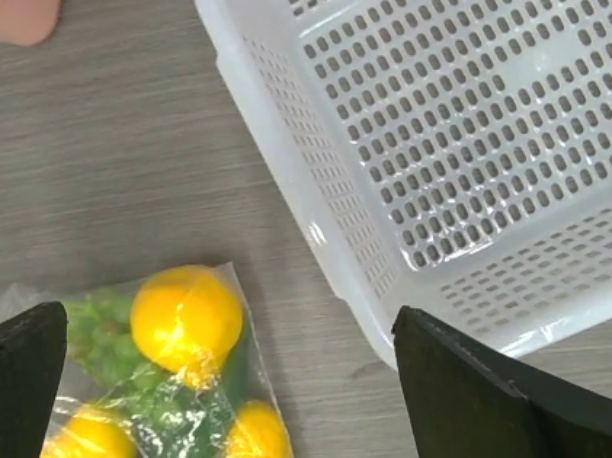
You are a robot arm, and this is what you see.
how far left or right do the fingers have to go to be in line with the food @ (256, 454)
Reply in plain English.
Centering the tool tip on the food @ (256, 454) calls for a sideways translation of 1.4 centimetres right.
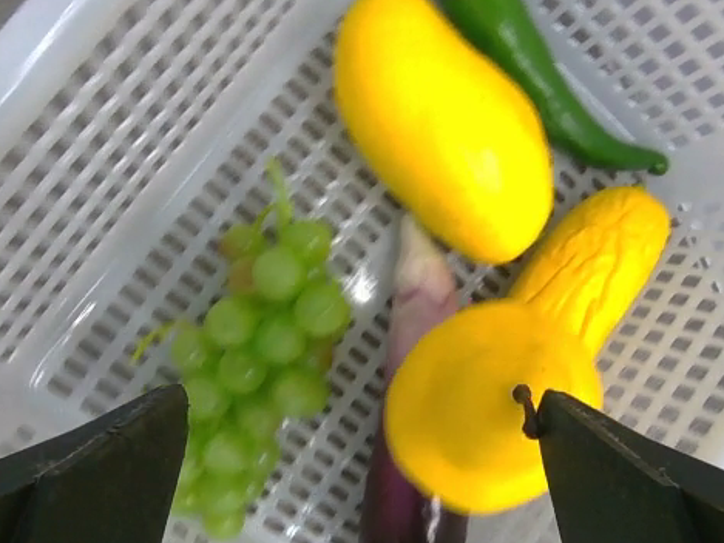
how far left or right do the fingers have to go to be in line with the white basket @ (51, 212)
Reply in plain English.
Centering the tool tip on the white basket @ (51, 212) calls for a sideways translation of 10.3 centimetres left.
